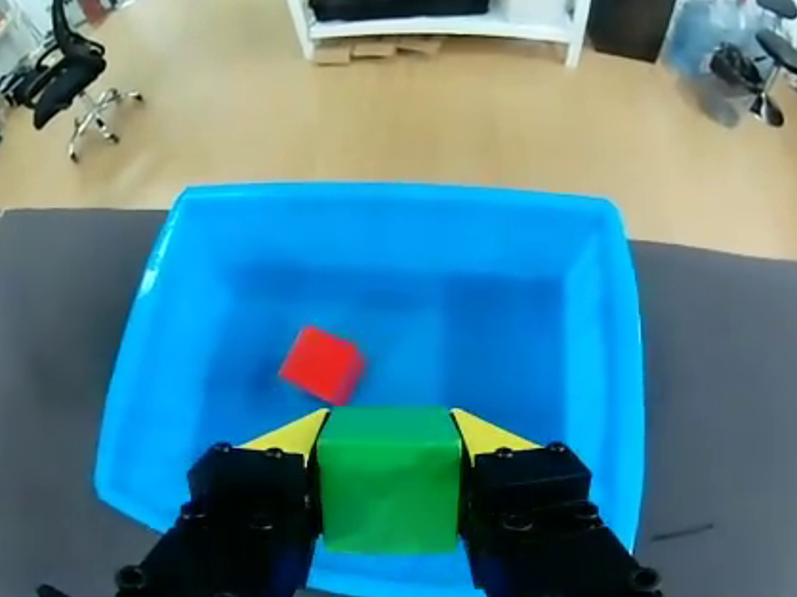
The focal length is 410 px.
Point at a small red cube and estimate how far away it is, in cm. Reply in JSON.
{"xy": [325, 365], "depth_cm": 18.5}
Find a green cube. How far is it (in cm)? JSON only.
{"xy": [389, 460], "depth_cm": 8.6}
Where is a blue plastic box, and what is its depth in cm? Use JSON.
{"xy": [487, 302], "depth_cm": 22.2}
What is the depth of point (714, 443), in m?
0.170
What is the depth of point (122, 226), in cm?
29.3
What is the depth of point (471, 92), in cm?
134.1
